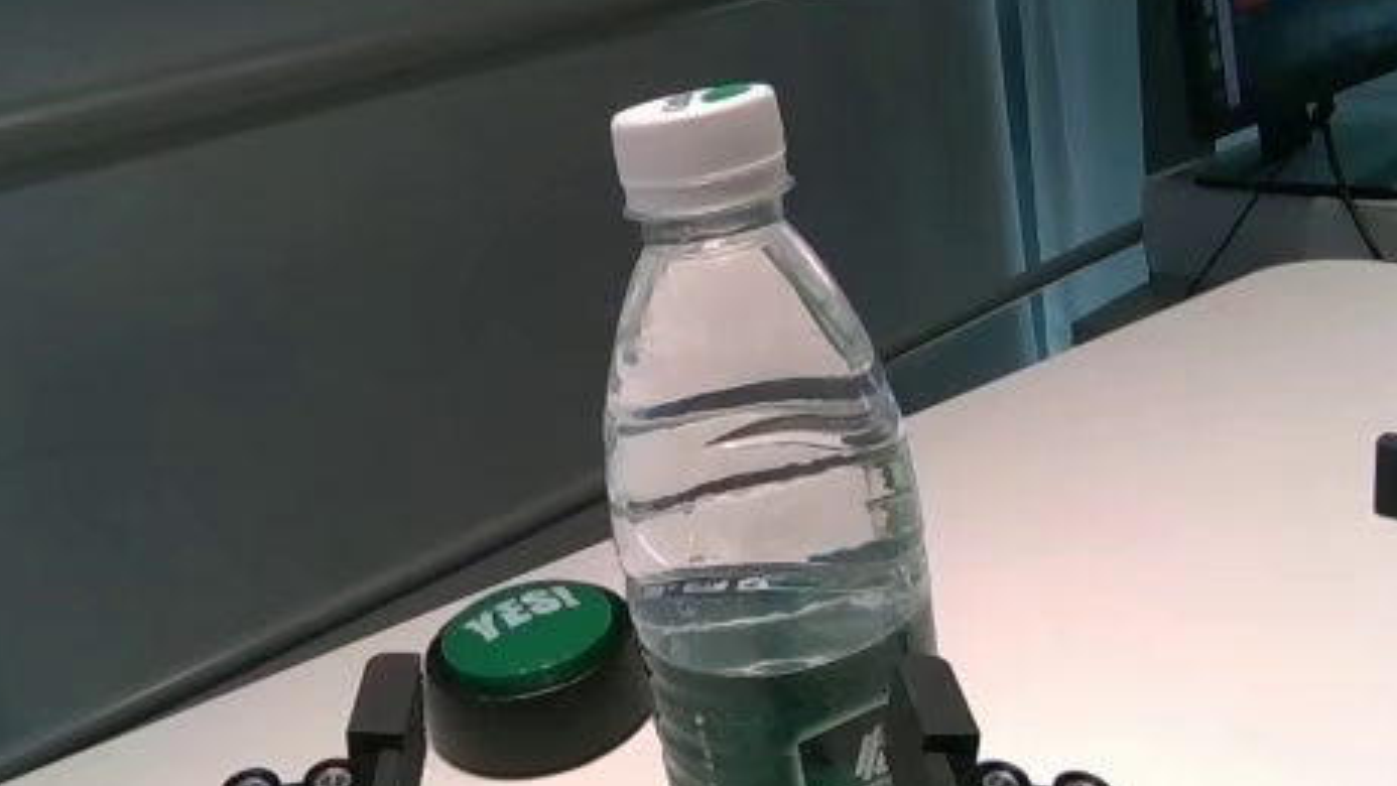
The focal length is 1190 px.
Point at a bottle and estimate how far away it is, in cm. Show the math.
Location: (757, 445)
Edge pixels: (615, 524), (910, 475)
Size in pixels = sqrt((910 - 615)^2 + (524 - 475)^2) = 299 px
Physical size: about 5.9 cm
Depth = focal length * physical size / size in pixels = 1190 * 5.9 / 299 = 23.5 cm
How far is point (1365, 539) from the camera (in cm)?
43.8
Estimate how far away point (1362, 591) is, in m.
0.408
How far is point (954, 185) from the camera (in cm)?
140.0
